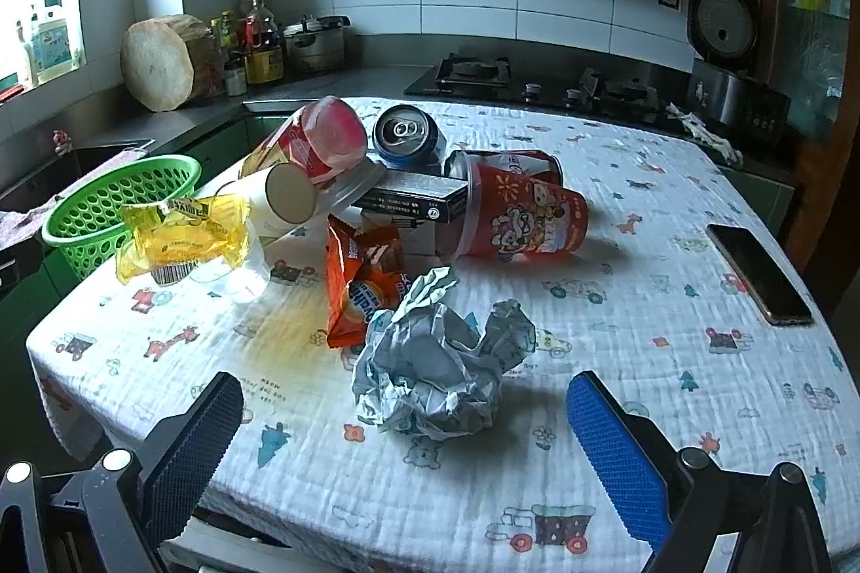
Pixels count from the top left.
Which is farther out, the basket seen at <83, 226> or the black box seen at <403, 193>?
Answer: The basket
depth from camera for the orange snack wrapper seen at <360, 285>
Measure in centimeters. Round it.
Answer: 28 centimeters
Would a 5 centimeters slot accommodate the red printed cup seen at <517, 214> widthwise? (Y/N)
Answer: N
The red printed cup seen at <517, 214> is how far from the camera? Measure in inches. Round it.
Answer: 12 inches
